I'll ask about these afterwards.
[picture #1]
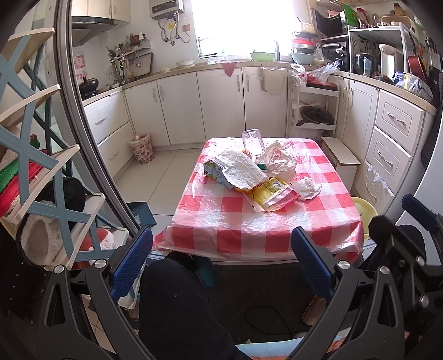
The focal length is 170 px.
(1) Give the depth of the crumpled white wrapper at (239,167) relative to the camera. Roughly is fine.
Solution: About 460 millimeters
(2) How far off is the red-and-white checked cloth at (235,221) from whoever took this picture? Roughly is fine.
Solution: About 388 millimeters
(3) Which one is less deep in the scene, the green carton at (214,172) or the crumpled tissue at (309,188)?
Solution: The crumpled tissue
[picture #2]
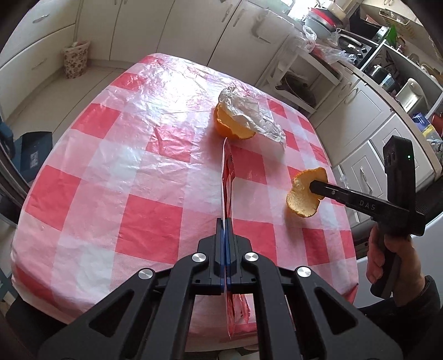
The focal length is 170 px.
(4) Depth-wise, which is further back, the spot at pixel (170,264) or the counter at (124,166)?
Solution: The counter at (124,166)
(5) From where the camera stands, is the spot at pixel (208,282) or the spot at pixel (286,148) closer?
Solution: The spot at pixel (208,282)
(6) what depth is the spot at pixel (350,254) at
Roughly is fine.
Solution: About 223 millimeters
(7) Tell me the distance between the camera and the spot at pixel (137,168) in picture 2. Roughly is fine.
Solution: About 161 millimeters
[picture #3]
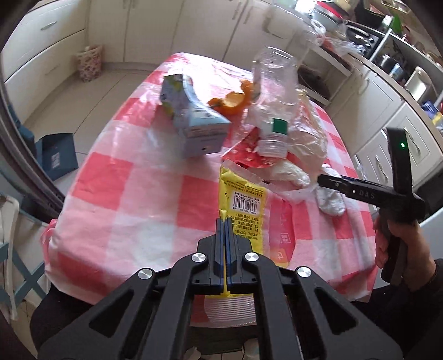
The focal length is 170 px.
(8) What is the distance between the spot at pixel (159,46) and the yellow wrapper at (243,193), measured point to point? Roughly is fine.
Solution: About 1230 millimeters
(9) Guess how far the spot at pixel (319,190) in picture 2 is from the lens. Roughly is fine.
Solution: About 205 millimeters
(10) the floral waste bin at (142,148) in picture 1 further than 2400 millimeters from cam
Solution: No
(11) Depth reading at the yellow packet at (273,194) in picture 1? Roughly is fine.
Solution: About 431 millimeters
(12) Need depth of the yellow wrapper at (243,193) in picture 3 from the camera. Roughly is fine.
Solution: About 143 millimeters
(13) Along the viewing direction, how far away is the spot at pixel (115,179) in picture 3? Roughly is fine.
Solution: About 145 millimeters
